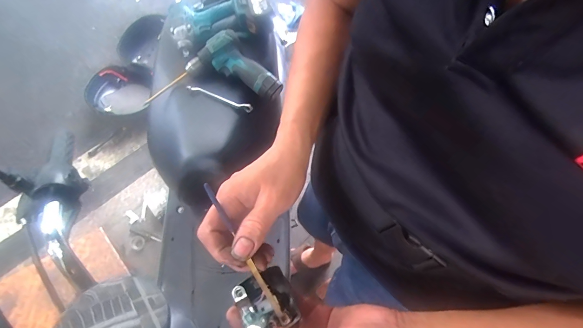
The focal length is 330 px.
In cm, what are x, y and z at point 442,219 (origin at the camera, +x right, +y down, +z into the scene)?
(11.0, 4.0, 24.9)

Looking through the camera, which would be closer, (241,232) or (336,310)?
(241,232)

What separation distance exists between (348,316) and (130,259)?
1.153 metres

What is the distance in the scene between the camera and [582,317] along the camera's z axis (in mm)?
277

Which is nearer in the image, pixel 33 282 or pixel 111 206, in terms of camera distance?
pixel 33 282

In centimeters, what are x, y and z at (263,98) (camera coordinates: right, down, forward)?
(-6.5, -15.0, 73.1)

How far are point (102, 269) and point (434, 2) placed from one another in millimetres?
1337

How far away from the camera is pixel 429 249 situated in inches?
11.17

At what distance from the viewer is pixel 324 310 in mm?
341

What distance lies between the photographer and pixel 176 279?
0.953m

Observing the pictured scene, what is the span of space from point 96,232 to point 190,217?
0.495m

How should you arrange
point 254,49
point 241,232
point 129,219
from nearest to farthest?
point 241,232, point 254,49, point 129,219

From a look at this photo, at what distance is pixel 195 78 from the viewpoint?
73.6 cm

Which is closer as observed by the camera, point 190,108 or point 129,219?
point 190,108

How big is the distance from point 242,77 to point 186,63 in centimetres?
14.7

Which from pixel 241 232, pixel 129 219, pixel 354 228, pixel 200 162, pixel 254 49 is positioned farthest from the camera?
pixel 129 219

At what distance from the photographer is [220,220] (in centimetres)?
28.3

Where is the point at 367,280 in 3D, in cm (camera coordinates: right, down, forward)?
(11.6, 18.1, 51.9)

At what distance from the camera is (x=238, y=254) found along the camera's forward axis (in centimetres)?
27.6

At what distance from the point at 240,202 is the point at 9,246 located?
1.479 metres

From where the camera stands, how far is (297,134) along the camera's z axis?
0.332m

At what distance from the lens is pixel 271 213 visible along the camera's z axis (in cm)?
29.1

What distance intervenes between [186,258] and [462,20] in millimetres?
980
